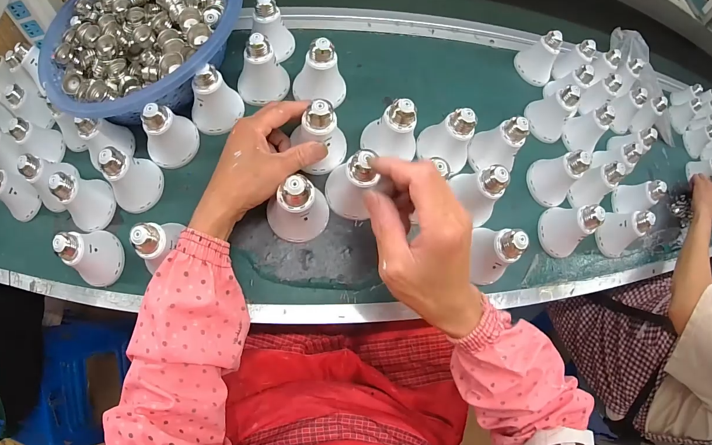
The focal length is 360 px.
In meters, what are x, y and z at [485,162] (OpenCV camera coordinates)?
(0.155, -0.068, 0.403)

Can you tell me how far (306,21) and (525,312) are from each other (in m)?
0.873

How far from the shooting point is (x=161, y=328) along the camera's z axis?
0.261 metres

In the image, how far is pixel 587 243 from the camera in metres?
0.420

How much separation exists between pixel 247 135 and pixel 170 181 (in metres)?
0.130

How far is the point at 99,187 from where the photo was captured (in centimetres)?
33.7

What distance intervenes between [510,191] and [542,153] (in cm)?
8.1

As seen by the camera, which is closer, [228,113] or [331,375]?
[228,113]

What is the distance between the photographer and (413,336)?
500 millimetres

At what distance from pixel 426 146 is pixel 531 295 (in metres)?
0.223

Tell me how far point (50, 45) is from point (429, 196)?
48.6cm

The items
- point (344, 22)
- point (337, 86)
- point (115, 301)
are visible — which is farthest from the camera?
point (344, 22)

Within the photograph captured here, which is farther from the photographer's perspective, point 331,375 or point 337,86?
point 331,375

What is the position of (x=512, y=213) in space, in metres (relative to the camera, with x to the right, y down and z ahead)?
(0.199, -0.007, 0.427)

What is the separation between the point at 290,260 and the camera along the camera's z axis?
0.370 m

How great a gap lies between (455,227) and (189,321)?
0.231 metres

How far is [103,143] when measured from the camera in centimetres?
32.5

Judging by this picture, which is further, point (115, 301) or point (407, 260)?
point (115, 301)

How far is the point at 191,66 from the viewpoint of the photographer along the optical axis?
308mm

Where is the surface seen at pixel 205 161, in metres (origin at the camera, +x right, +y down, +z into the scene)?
(-0.174, -0.068, 0.385)

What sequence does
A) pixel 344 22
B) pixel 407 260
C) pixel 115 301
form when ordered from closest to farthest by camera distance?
pixel 407 260
pixel 115 301
pixel 344 22

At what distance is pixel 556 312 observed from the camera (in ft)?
2.452

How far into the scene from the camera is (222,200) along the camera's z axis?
0.296m
